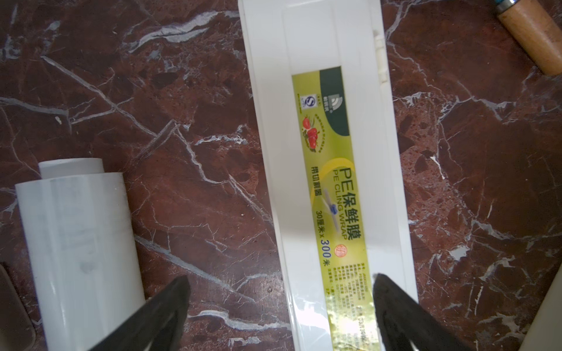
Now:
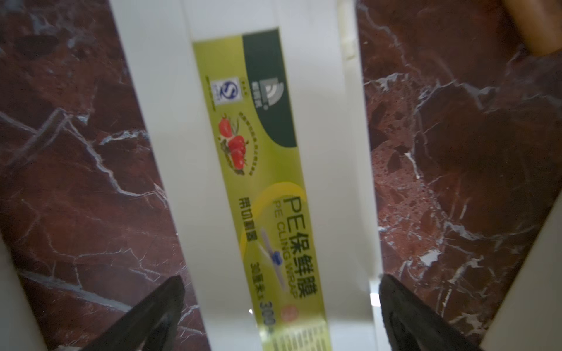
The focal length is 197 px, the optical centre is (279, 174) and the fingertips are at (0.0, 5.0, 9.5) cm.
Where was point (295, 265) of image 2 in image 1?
[346, 215]
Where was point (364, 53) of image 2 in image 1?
[392, 77]
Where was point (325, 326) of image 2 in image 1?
[366, 263]
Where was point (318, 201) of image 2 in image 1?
[364, 172]
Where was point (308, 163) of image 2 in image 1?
[357, 146]
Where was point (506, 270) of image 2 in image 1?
[541, 273]
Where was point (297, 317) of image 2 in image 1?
[346, 254]
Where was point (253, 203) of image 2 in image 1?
[320, 170]
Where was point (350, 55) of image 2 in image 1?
[383, 80]
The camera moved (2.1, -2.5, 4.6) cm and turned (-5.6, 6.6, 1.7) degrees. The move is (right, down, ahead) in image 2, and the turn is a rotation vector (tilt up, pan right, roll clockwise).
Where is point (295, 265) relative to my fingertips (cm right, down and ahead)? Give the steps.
In image 1: (346, 215)
Lens distortion: small
Without the rotation = (346, 215) rotated by (5.6, -6.6, -1.7) degrees = (322, 193)
Shift in y = 193 - 265 = -72 px
Pixels from centre = 193 - 174 = 19 px
Depth = (focal length * move down - pixels from centre * move ahead) / shift = (197 * (-2.5) - 19 * 4.6) / (-72) = (-492.5 - 87.4) / (-72) = -579.9 / (-72) = 8.1 cm
Right of the camera ≈ 0.7 cm
Down from the camera ≈ 3.5 cm
Offset = (right, down, depth) - fingertips = (0.7, 3.5, 8.1) - (0.0, 5.0, 9.5) = (0.7, -1.5, -1.4) cm
Would closing now pinch that exact spot? no
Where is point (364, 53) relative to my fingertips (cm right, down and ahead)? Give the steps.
In image 1: (392, 77)
Lens distortion: small
Without the rotation = (392, 77) rotated by (5.6, -6.6, -1.7) degrees = (366, 55)
Shift in x = 366 - 364 = 2 px, too small to triangulate
Depth by eye ≈ 16.0 cm
Right of the camera ≈ 6.9 cm
Down from the camera ≈ -9.2 cm
Offset = (right, down, depth) - fingertips = (6.9, -9.2, 16.0) - (0.0, 5.0, 9.5) = (6.9, -14.2, 6.5) cm
Would closing now pinch that exact spot? no
